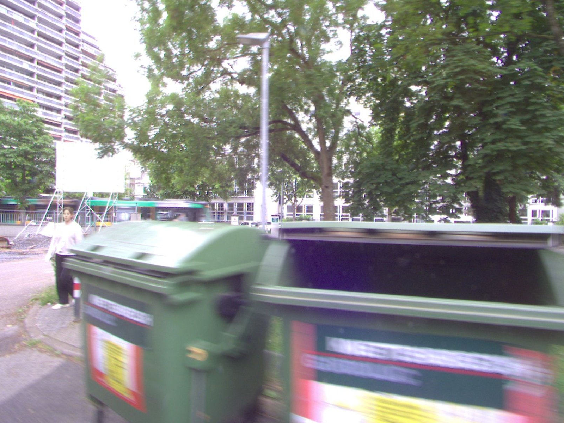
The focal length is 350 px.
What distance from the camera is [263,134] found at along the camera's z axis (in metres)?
6.19

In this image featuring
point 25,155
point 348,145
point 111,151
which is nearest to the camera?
point 111,151

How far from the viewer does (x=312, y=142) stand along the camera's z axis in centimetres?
1304

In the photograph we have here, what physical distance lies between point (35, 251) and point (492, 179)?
2075 cm

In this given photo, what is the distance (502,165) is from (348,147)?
857cm

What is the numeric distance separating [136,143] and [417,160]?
13.9 meters

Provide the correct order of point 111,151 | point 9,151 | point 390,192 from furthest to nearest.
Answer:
point 9,151
point 390,192
point 111,151

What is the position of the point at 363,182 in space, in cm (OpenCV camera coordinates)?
(403, -140, 1712)

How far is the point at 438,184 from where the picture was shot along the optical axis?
13.7 metres

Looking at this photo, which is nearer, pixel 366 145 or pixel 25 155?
pixel 366 145

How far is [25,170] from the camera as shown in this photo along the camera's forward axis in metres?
28.7

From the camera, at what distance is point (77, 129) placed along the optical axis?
938 centimetres

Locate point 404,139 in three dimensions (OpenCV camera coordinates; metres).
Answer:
(5.54, -3.11, 15.65)

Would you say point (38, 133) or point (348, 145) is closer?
point (348, 145)

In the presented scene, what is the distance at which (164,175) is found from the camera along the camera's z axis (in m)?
12.8

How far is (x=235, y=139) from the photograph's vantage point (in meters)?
9.81

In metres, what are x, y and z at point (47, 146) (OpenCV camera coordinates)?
(-20.12, -5.33, 29.81)

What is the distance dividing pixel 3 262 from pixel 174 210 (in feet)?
73.0

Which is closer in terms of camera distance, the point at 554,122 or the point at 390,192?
the point at 554,122

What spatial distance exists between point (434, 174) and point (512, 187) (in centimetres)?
291

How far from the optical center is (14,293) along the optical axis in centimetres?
716

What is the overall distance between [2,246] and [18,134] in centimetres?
1757

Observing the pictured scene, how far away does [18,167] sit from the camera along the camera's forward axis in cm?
2894
